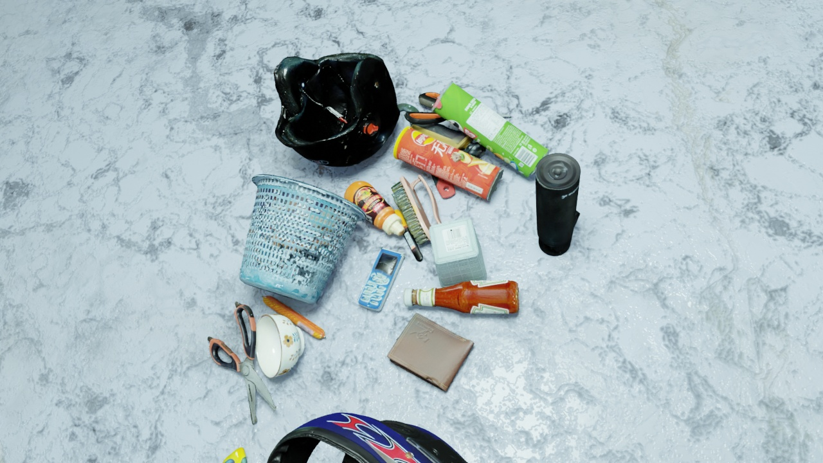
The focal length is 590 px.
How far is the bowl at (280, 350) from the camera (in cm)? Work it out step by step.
Edge pixels: (274, 314), (274, 377)
Actual span parallel to the image plane: about 11.5 cm
Apparent span = 377 - 314 = 63 px
Distance = focal length * actual span / apparent span = 590 * 11.5 / 63 = 107.7 cm
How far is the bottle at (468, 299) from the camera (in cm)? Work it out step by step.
Edge pixels: (403, 297), (518, 297)
Actual span parallel to the image plane: about 20.6 cm
Apparent span = 518 - 403 = 115 px
Distance = focal length * actual span / apparent span = 590 * 20.6 / 115 = 105.7 cm
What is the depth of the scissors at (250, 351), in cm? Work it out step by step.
Edge pixels: (247, 305), (271, 409)
Actual span parallel to the image plane: about 19.6 cm
Apparent span = sqrt((271 - 247)^2 + (409 - 305)^2) = 107 px
Distance = focal length * actual span / apparent span = 590 * 19.6 / 107 = 108.1 cm
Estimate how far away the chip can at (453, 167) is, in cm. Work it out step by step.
Edge pixels: (396, 139), (495, 184)
Actual span parallel to the image plane: about 21.6 cm
Apparent span = sqrt((495 - 396)^2 + (184 - 139)^2) = 109 px
Distance = focal length * actual span / apparent span = 590 * 21.6 / 109 = 116.9 cm
